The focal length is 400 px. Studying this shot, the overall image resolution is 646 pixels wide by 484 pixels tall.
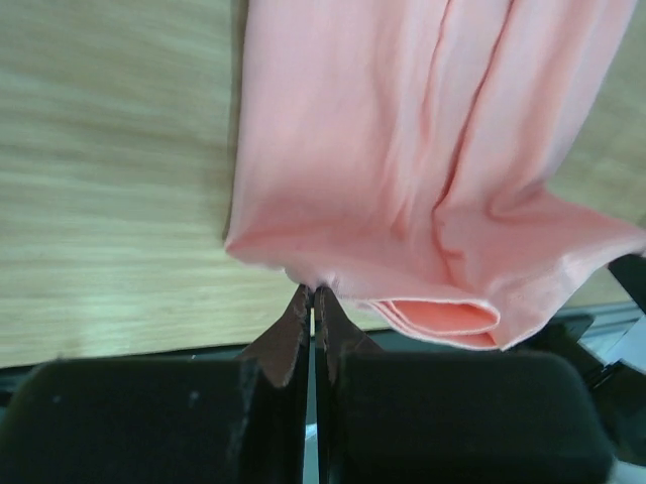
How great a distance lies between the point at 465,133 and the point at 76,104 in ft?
0.640

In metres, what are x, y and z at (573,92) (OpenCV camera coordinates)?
(0.153, -0.093, 0.240)

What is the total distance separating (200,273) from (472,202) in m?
0.175

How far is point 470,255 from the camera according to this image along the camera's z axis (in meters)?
0.235

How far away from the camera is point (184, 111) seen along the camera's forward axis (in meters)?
0.158

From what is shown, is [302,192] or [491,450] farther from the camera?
[302,192]

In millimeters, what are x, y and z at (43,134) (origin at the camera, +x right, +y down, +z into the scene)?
(-101, -40, 142)

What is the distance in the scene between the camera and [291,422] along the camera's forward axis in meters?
0.054

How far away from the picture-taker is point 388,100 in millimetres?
193

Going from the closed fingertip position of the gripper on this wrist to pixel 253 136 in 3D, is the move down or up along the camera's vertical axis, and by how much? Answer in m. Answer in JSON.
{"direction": "up", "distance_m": 0.065}

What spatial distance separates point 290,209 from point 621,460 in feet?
1.298

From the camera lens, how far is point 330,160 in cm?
19.5

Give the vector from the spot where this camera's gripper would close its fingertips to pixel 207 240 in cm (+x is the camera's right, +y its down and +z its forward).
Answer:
(-5.5, -2.0, 4.9)

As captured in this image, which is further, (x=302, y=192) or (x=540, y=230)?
(x=540, y=230)

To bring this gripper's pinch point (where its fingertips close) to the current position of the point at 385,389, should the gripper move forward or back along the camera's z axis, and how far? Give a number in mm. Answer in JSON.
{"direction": "back", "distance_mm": 117}

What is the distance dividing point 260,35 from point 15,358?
18.8 centimetres

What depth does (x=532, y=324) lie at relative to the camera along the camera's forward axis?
23.0 cm

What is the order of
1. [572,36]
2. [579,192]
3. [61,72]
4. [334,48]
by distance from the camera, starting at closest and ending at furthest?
[61,72] → [334,48] → [572,36] → [579,192]

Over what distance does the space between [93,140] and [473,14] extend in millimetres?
180

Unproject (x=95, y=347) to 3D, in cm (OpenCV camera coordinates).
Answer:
(-12.0, 5.4, 20.6)

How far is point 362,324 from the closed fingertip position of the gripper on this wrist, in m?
0.164

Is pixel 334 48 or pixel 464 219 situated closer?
pixel 334 48

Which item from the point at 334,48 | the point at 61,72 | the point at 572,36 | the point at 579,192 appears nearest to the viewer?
the point at 61,72

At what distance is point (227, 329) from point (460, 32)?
20.6cm

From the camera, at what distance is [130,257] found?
0.607 ft

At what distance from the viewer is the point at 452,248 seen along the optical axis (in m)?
0.240

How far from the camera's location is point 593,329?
1.844 feet
